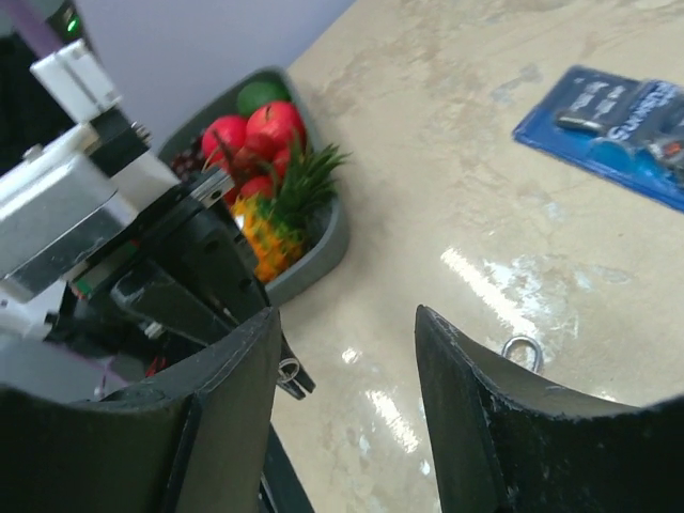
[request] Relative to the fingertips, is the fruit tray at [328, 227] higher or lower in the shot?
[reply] In the shot, the fruit tray at [328, 227] appears higher than the fingertips.
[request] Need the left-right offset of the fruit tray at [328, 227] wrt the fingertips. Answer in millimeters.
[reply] The TCP must translate sideways to align with the fruit tray at [328, 227], by 22 millimeters to the left.
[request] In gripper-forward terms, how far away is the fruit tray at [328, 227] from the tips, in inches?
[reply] To be level with the fruit tray at [328, 227], the gripper must still advance 9.1 inches.
